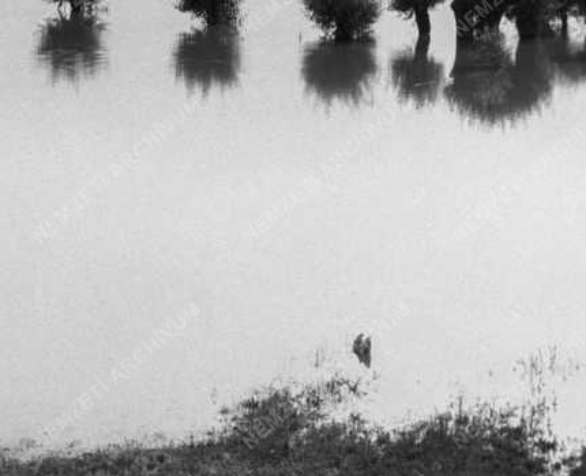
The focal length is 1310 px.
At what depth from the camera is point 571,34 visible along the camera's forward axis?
1431 inches

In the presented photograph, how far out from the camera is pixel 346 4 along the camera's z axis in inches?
1373

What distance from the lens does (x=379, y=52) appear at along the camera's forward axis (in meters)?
33.6

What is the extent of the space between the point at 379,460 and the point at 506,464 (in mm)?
853

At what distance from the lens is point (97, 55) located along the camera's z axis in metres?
33.2

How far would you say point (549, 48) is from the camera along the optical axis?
33.9 metres

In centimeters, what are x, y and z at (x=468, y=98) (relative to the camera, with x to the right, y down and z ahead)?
(353, -280, 2635)

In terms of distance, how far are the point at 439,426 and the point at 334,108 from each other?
16.2 meters

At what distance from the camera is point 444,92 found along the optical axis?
27299 millimetres

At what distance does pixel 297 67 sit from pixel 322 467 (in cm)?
2281

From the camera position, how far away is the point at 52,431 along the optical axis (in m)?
10.0

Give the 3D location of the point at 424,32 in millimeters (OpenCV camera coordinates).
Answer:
(3649, -5710, 36227)

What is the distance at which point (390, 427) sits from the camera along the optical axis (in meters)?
9.78

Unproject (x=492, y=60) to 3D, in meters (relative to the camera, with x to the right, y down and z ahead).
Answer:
(4.86, -4.32, 31.81)

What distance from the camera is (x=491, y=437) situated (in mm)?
9344
